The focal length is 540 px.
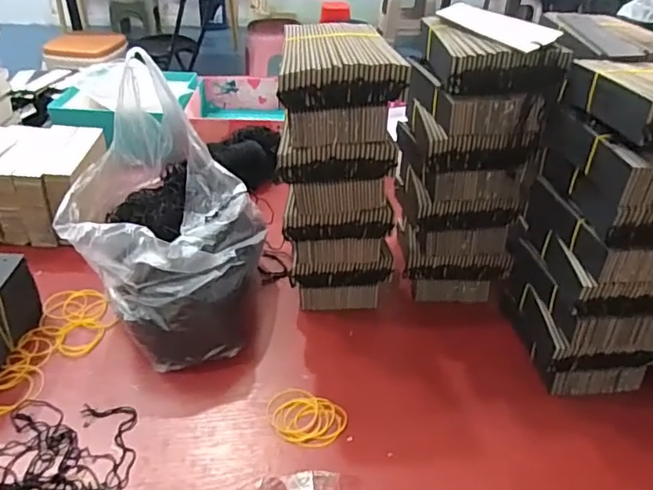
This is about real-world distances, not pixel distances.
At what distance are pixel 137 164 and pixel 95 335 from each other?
0.195 metres

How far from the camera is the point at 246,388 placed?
21.27 inches

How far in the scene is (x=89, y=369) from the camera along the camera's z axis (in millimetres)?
549

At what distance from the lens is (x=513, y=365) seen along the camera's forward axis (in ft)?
1.829

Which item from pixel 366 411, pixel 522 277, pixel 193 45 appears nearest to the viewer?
pixel 366 411

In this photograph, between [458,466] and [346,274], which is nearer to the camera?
[458,466]

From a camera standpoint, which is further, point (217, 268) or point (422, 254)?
point (422, 254)

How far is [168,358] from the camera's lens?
538 mm

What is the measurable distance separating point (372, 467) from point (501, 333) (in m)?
0.217

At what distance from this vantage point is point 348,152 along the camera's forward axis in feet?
1.636

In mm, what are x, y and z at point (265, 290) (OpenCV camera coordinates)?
(-73, 54, 658)

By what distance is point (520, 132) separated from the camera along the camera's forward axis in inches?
20.38

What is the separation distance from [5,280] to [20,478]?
19.4 cm

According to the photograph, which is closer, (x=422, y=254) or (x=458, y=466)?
(x=458, y=466)

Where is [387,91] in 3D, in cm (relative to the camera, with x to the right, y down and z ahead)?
(5.3, -13.1, 46.7)

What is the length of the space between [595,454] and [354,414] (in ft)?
0.705

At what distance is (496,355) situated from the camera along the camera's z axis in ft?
1.861

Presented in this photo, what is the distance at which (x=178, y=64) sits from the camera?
2.525 meters

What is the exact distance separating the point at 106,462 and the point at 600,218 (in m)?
0.460

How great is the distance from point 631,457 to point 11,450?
0.543 m

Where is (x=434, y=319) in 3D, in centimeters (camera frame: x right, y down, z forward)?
(12.4, 8.5, 62.1)

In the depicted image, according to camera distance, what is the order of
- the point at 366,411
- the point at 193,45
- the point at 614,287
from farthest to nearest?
the point at 193,45 > the point at 366,411 > the point at 614,287

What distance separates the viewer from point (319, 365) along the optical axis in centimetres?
56.3
